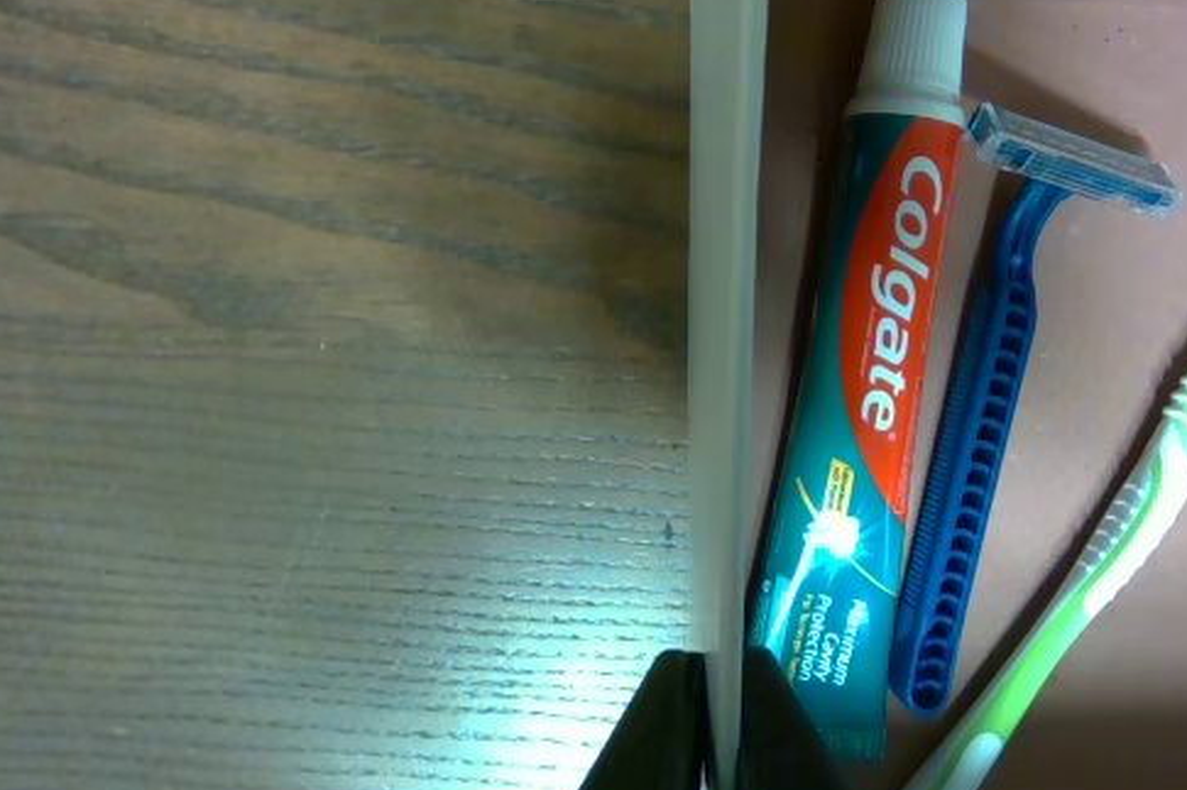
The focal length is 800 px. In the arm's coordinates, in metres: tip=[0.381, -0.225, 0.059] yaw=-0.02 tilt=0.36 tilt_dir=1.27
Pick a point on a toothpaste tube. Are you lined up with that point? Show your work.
Toothpaste tube: pixel (843, 495)
Where the gripper would land: (659, 536)
Gap right in the picture ≈ 0.032 m
Gap up in the picture ≈ 0.013 m
Picture right, in the arm's axes = (cos(yaw), sin(yaw)) = (cos(-0.02), sin(-0.02)) = (1.000, -0.020)
Picture up, in the arm's axes = (-sin(yaw), cos(yaw)) = (0.020, 1.000)
Move = gap right * picture right + gap up * picture up = 0.032 * (1.000, -0.020) + 0.013 * (0.020, 1.000) = (0.032, 0.012) m
Target = tip + move = (0.381, -0.225) + (0.032, 0.012) = (0.413, -0.213) m
Length of the move = sqrt(0.032^2 + 0.012^2) = 0.034 m
Lined up (within 0.02 m)? 0.034 >= 0.02, so no
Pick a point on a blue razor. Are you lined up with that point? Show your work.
Blue razor: pixel (1065, 162)
Where the gripper would land: (659, 536)
Gap right in the picture ≈ 0.076 m
Gap up in the picture ≈ 0.075 m
Picture right, in the arm's axes = (cos(yaw), sin(yaw)) = (cos(-0.02), sin(-0.02)) = (1.000, -0.020)
Picture up, in the arm's axes = (-sin(yaw), cos(yaw)) = (0.020, 1.000)
Move = gap right * picture right + gap up * picture up = 0.076 * (1.000, -0.020) + 0.075 * (0.020, 1.000) = (0.077, 0.073) m
Target = tip + move = (0.381, -0.225) + (0.077, 0.073) = (0.458, -0.152) m
Length of the move = sqrt(0.077^2 + 0.073^2) = 0.106 m
Lined up (within 0.02 m)? 0.106 >= 0.02, so no
